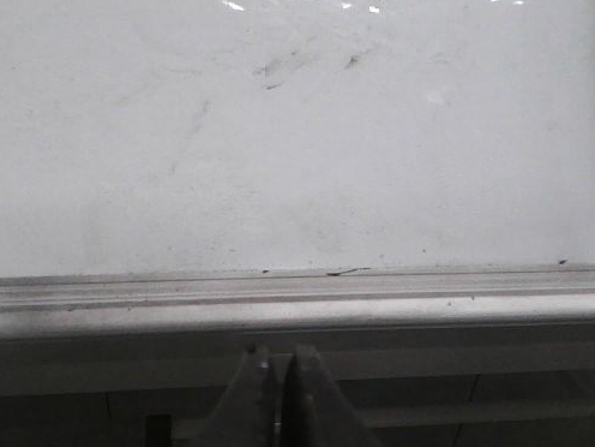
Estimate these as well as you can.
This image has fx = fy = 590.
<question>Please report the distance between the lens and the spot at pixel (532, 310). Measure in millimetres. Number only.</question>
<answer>212</answer>
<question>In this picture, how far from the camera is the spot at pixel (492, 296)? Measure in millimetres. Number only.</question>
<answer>210</answer>
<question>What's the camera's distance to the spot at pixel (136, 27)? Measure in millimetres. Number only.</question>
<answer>207</answer>
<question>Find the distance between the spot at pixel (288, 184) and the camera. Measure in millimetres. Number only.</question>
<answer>210</answer>
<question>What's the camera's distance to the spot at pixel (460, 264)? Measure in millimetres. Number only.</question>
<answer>216</answer>
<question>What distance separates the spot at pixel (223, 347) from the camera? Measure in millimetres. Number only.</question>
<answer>203</answer>
